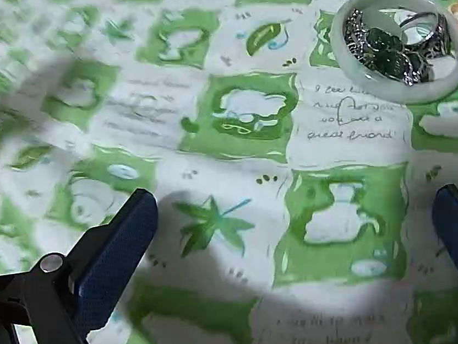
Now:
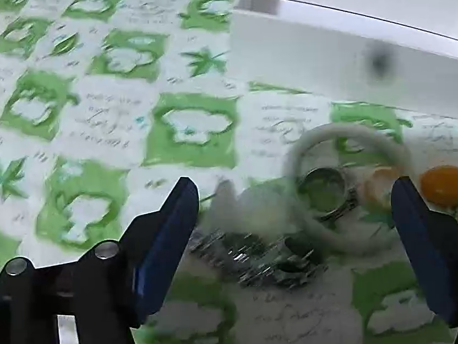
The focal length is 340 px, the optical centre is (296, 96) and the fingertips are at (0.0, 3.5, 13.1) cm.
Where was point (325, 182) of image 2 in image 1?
[389, 13]
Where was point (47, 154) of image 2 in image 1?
[153, 11]
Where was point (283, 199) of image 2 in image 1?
[350, 22]
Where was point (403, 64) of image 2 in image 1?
out of view
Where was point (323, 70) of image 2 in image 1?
out of view
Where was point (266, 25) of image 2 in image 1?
out of view
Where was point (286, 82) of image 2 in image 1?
out of view
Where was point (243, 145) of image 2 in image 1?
out of view
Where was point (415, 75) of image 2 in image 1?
out of view
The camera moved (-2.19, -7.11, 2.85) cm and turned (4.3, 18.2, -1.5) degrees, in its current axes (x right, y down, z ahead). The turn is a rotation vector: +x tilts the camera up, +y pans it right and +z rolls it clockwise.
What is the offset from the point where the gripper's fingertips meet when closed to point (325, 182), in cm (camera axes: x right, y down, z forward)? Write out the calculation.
Same point in image 1: (389, 13)
Lens distortion: small
With the camera's turn undone = (389, 13) rotated by (-4.3, -18.2, 1.5) degrees = (280, 43)
Disparity in y = 43 - 182 = -139 px
Pixels from centre = 43 - 96 = -53 px
Depth = (focal length × move down - pixels from centre × move ahead) / disparity = (340 × (-7.11) - (-53) × 2.85) / (-139) = (-2417.4 - (-151.05)) / (-139) = -2266.35 / (-139) = 16.3 cm
Right of the camera = (x - centre x) × depth / focal length = (325 - 296) × 16.3 / 340 = 1.4 cm
Down from the camera = (y - centre y) × depth / focal length = (182 - 96) × 16.3 / 340 = 4.1 cm
Offset = (right, down, depth) - fingertips = (1.4, 4.1, 16.3) - (0.0, 3.5, 13.1) = (1.4, 0.6, 3.2) cm
Between the fingers? no
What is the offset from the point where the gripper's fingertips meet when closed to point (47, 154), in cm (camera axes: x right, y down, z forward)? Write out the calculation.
Same point in image 1: (153, 11)
Lens distortion: too large to triangulate
Depth by eye ≈ 13.1 cm
Right of the camera ≈ -12.2 cm
Down from the camera ≈ 2.9 cm
Offset = (right, down, depth) - fingertips = (-12.2, 2.9, 13.1) - (0.0, 3.5, 13.1) = (-12.2, -0.6, 0.0) cm
Between the fingers? no
